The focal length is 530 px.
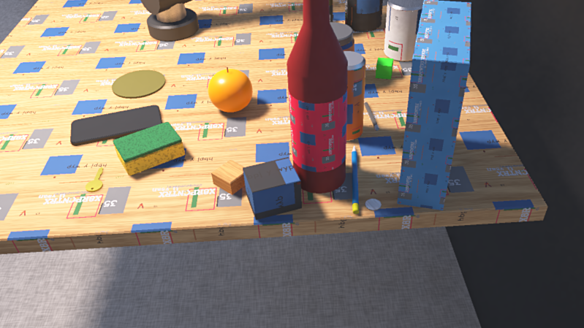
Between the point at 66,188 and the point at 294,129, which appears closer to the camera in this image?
the point at 294,129

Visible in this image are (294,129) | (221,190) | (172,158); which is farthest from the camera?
(172,158)

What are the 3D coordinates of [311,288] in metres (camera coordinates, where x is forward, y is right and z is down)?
(1.664, 0.060, 0.395)

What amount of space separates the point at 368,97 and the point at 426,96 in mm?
330

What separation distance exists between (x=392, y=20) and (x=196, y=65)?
390 millimetres

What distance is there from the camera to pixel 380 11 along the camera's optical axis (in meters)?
1.109

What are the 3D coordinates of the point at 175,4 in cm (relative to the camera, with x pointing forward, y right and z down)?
(110.7, -24.3, -33.5)

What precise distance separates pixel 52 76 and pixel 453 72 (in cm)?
79.8

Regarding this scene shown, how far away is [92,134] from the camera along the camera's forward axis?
867 millimetres

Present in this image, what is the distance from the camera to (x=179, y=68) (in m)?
1.042

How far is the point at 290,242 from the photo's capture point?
1.821 metres

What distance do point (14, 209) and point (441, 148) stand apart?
0.588 metres

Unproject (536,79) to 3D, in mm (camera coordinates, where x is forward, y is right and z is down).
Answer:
(1089, 511, -176)

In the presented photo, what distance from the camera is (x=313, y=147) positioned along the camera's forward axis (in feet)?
2.262

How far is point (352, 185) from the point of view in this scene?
741 mm

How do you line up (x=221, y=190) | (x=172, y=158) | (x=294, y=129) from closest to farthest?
(x=294, y=129) → (x=221, y=190) → (x=172, y=158)

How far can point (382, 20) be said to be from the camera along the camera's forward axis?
1.168 metres

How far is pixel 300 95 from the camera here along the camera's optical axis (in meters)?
0.646

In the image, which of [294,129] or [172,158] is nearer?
[294,129]

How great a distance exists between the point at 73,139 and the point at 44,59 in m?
0.335

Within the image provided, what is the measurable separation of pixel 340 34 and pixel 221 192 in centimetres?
35.7

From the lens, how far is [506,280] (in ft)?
4.299
